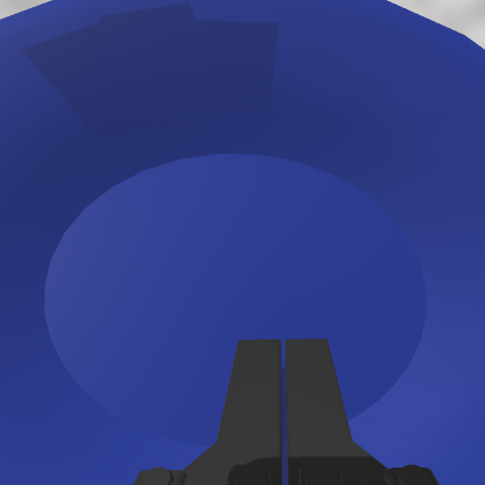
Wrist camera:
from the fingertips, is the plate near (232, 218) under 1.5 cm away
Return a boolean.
False

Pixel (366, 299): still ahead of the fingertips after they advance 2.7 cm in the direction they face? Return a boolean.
False

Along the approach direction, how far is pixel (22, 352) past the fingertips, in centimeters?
About 0.7 cm

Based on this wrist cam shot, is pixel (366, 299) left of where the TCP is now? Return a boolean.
False

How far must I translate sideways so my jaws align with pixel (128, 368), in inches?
1.6 in left

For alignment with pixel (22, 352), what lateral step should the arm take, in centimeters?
6.5 cm left

